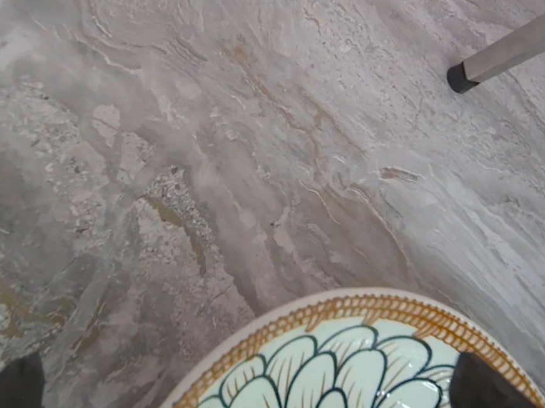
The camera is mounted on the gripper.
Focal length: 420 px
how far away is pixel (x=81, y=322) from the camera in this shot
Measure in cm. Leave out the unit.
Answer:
16.0
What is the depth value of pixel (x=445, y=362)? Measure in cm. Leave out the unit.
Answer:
19.5
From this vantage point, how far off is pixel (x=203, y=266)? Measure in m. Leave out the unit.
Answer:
0.181
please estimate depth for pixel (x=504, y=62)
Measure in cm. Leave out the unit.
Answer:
22.0
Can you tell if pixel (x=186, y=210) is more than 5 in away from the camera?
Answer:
yes
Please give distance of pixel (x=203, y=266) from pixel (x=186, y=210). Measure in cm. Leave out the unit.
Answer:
2.3
